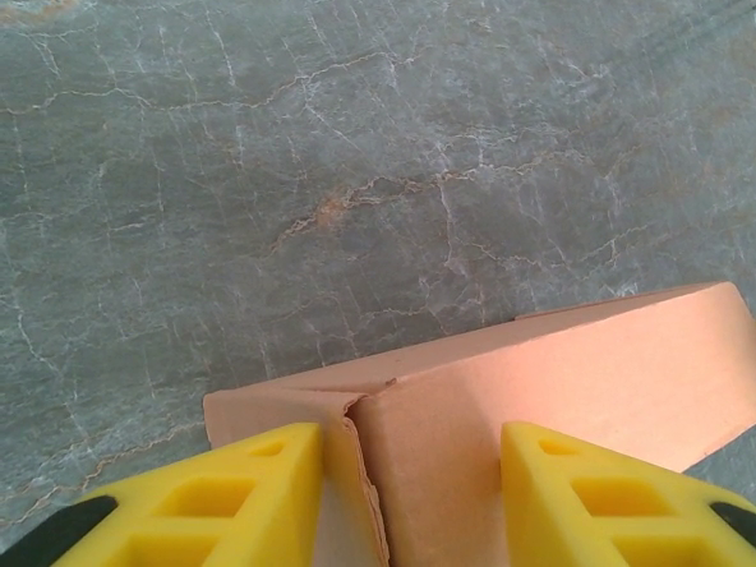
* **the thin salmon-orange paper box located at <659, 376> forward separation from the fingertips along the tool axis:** 1.3 inches.
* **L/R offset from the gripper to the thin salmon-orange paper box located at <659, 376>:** Right by 2.5 inches.
